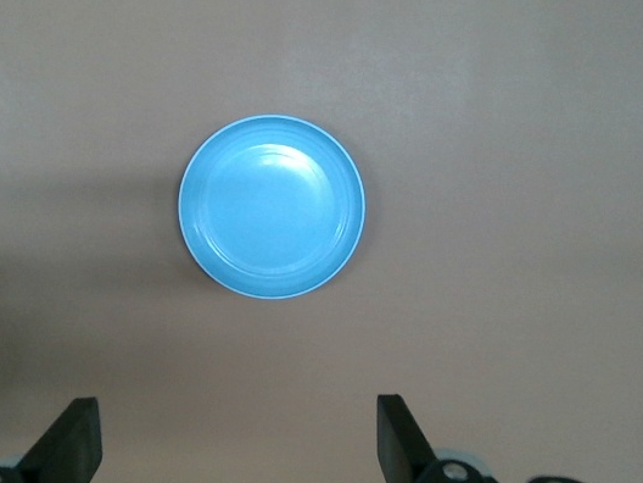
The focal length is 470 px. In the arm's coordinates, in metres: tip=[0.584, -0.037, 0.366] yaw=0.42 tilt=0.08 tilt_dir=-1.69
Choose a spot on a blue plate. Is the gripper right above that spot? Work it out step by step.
Blue plate: at (272, 207)
Where the gripper would land: (271, 222)
Error right in the picture ≈ 0.002 m
Error up in the picture ≈ 0.017 m
Picture right, in the arm's axes = (cos(yaw), sin(yaw)) = (cos(0.42), sin(0.42)) = (0.913, 0.408)
Picture up, in the arm's axes = (-sin(yaw), cos(yaw)) = (-0.408, 0.913)
Move = error right × picture right + error up × picture up = 0.002 × (0.913, 0.408) + 0.017 × (-0.408, 0.913) = (-0.005, 0.016) m
New position = tip + move = (0.584, -0.037) + (-0.005, 0.016) = (0.579, -0.021) m
Length of the move = √((-0.005)² + 0.016²) = 0.017 m
Lined up (within 0.02 m)? 0.017 < 0.02, so yes
